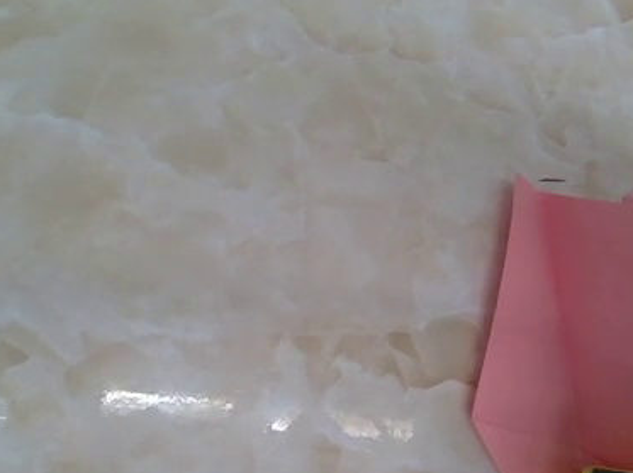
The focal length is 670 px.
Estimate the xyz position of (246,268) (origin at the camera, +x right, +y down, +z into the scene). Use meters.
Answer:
(-0.024, 0.011, 0.227)

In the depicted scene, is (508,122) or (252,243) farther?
(508,122)

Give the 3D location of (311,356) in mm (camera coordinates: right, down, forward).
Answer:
(-2, 42, 229)

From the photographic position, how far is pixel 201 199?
0.740 feet

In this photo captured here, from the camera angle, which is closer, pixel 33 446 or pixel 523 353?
pixel 33 446

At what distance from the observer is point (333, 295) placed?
236 millimetres

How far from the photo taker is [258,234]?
230 millimetres

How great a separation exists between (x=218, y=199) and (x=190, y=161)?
0.051ft

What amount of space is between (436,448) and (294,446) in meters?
0.055

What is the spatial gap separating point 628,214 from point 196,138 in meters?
0.164

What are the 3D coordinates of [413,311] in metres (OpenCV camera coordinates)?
(0.036, 0.028, 0.247)

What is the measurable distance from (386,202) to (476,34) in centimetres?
8.6

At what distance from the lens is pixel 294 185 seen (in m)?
0.239

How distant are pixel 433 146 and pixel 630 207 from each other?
0.078 meters

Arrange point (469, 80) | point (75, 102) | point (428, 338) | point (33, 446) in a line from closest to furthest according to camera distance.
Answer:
point (33, 446)
point (75, 102)
point (428, 338)
point (469, 80)

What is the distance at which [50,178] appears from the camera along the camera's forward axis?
209 millimetres

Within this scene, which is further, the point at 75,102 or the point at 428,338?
the point at 428,338

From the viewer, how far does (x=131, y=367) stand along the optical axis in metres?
0.207

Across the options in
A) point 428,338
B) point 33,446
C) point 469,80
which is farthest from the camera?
point 469,80

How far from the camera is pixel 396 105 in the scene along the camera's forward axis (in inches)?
10.25

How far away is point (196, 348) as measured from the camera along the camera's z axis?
215mm

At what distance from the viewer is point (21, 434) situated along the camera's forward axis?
19.2 cm

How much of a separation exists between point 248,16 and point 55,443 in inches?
6.27
